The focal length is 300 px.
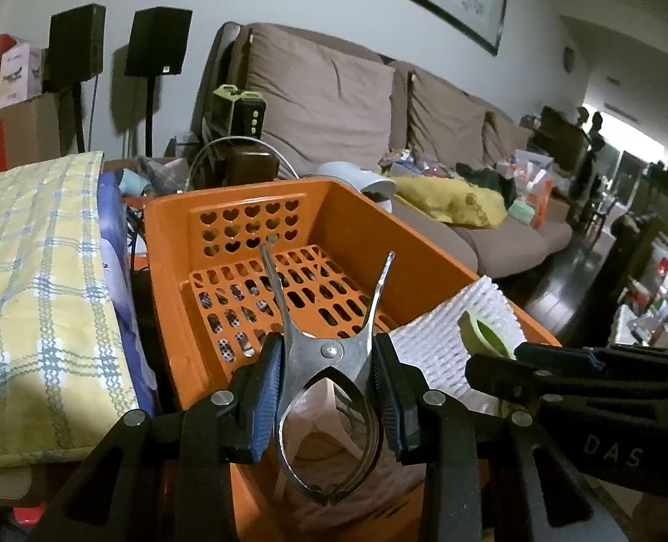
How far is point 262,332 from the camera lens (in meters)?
0.26

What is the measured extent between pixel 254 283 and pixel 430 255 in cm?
17.8

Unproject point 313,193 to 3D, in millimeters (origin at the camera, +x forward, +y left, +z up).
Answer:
(360, 26, 96)

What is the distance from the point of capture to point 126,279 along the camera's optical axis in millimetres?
184

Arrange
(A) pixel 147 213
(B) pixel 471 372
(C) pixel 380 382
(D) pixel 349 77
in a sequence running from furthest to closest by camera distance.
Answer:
(D) pixel 349 77 → (A) pixel 147 213 → (B) pixel 471 372 → (C) pixel 380 382

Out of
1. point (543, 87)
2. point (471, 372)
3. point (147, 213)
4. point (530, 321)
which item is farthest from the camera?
point (543, 87)

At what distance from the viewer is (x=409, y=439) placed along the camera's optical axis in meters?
0.07

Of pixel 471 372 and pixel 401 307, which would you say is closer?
pixel 471 372

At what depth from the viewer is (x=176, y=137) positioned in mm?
786

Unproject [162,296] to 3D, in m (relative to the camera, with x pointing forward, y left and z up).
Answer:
(0.161, 0.105, -0.016)

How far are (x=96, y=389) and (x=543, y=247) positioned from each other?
4.513ft

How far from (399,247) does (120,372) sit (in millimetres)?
255

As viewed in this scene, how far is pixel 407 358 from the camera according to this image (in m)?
0.20

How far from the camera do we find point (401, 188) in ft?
2.76

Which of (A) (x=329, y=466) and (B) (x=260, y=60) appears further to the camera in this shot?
(B) (x=260, y=60)

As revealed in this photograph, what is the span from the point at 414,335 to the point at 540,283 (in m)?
1.90

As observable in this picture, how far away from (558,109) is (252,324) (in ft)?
11.45

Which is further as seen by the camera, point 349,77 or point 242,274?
point 349,77

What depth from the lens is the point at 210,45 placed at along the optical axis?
0.76 meters

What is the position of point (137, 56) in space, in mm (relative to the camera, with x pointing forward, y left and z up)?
(555, 567, 620)

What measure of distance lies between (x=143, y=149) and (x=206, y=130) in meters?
0.59

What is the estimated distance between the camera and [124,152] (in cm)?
82.3

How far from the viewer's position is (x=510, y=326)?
187 millimetres
